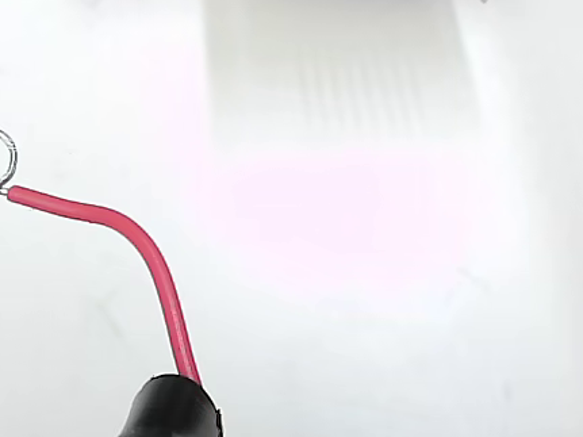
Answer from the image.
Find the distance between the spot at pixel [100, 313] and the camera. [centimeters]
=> About 27.2 centimetres.
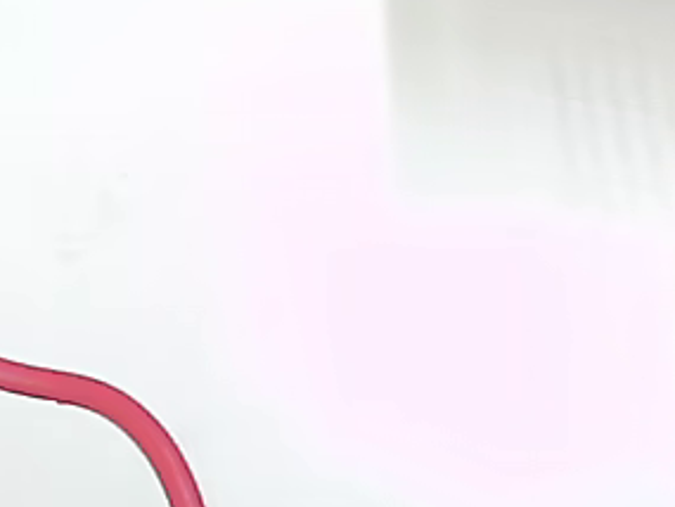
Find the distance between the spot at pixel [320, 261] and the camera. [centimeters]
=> About 28.3 centimetres.
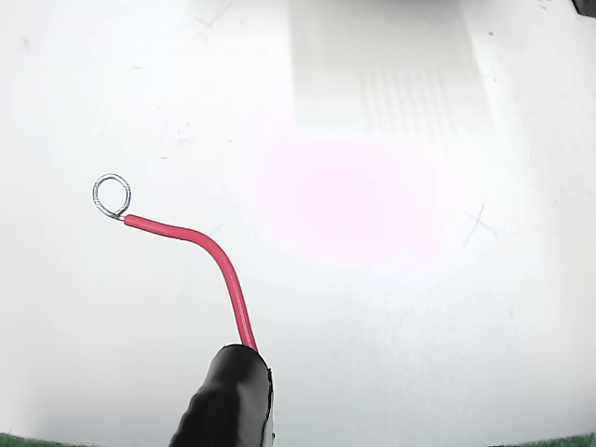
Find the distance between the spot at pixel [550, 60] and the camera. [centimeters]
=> About 29.9 centimetres.
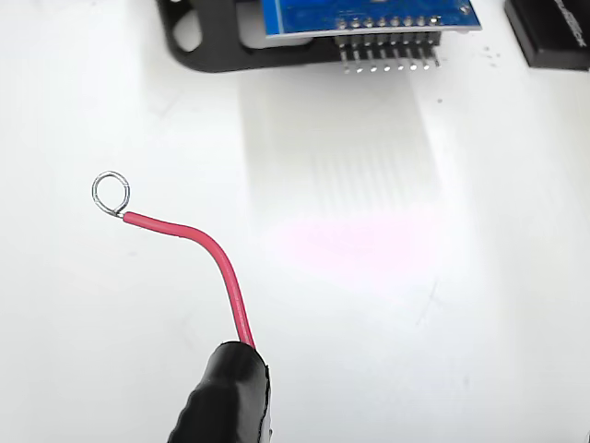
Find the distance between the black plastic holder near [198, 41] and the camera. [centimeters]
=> About 31.9 centimetres.
